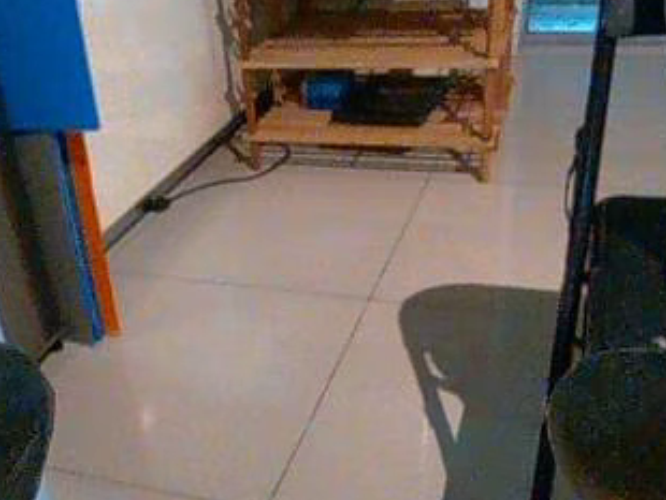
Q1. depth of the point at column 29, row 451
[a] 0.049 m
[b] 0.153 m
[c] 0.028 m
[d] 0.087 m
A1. d

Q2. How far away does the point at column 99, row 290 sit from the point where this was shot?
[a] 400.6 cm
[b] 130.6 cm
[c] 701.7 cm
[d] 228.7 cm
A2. b

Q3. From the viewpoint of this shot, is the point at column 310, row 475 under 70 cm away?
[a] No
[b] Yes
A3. a

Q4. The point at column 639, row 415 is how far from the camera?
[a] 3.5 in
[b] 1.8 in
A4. a

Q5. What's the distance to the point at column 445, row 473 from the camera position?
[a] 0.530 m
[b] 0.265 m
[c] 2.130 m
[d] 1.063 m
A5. d

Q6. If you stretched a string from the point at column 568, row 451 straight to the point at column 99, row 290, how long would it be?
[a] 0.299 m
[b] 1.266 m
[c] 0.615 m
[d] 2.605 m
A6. b

